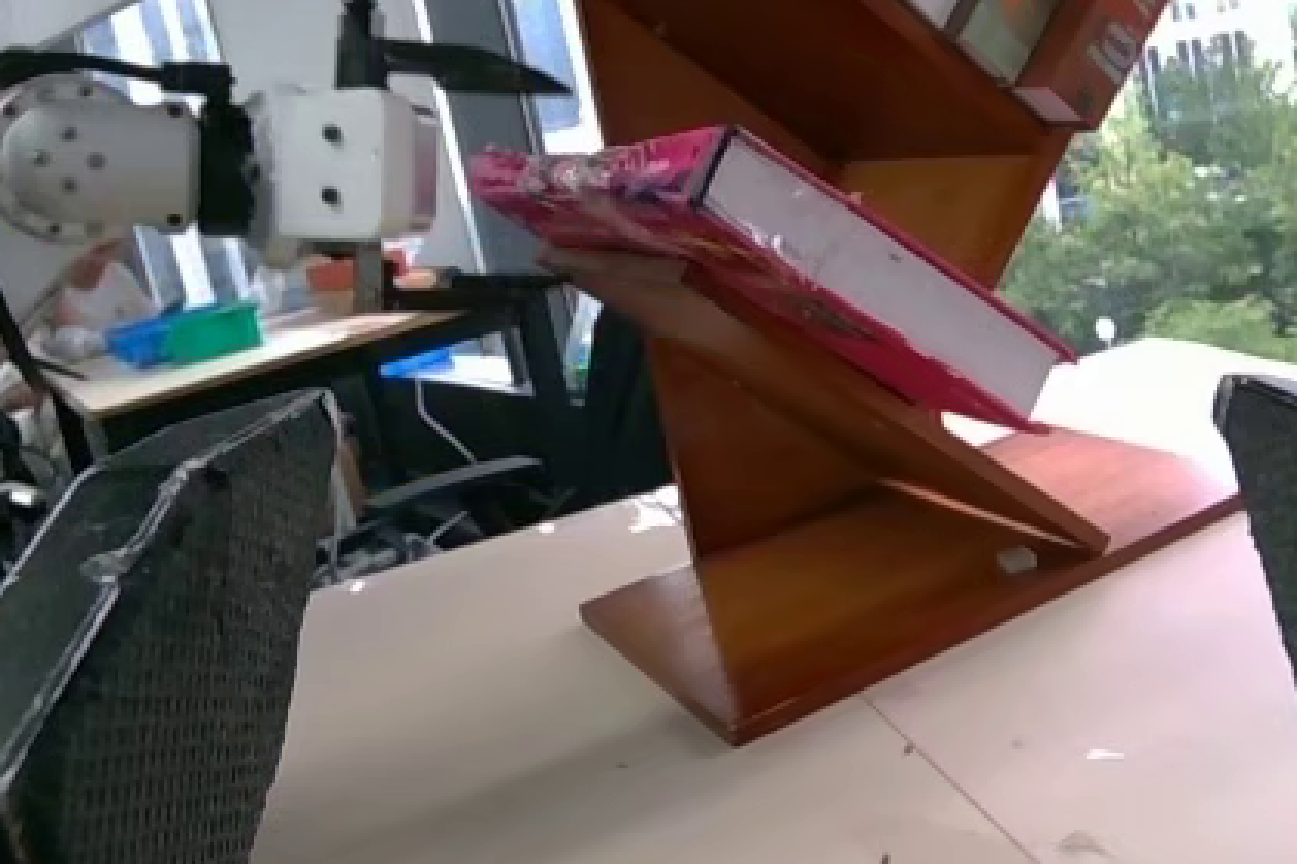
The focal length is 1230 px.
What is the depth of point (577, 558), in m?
0.662
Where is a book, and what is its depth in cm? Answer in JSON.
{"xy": [775, 267], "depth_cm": 36.5}
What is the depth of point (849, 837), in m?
0.368
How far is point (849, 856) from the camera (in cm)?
36.0
